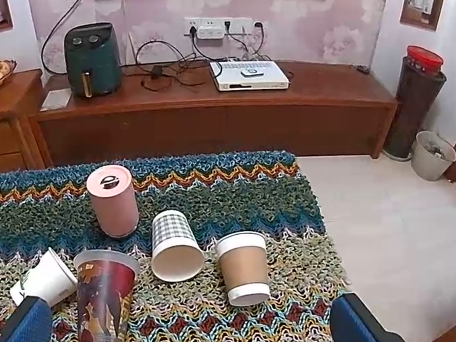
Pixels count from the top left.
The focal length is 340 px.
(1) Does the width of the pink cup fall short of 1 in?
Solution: No
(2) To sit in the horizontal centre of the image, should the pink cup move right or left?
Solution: Right
